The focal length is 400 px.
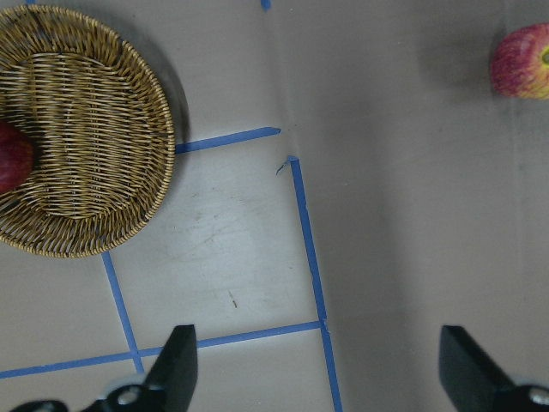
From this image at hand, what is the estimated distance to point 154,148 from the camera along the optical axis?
43.5 centimetres

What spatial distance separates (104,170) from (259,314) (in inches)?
9.82

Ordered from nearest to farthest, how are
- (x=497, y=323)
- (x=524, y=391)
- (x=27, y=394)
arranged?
(x=524, y=391)
(x=497, y=323)
(x=27, y=394)

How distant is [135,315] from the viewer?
0.492 metres

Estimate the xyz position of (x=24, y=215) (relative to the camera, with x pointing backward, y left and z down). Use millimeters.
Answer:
(-458, 294, 11)

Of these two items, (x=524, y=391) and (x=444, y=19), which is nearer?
(x=524, y=391)

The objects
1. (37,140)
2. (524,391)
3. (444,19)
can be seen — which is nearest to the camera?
(524,391)

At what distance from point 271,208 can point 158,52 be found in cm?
20.9

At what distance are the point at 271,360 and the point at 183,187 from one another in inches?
9.59

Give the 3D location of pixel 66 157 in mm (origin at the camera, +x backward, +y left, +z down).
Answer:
(-449, 240, -54)

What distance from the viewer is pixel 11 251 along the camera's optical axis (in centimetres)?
47.9

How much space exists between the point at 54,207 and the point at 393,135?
39.6 cm

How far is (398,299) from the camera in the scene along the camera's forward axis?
1.565ft

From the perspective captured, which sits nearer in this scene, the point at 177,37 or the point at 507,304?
the point at 177,37

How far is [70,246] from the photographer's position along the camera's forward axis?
45.1 cm

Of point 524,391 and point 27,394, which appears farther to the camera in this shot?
point 27,394

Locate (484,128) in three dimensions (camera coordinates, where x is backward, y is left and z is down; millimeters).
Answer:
(-428, -222, -83)

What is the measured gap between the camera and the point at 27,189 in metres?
0.458

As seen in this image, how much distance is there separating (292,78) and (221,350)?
33.9 centimetres

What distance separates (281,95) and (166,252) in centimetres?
22.7

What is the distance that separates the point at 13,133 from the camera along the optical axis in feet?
1.350

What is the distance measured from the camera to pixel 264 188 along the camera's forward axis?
17.90 inches

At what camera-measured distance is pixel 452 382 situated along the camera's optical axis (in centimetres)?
13.4
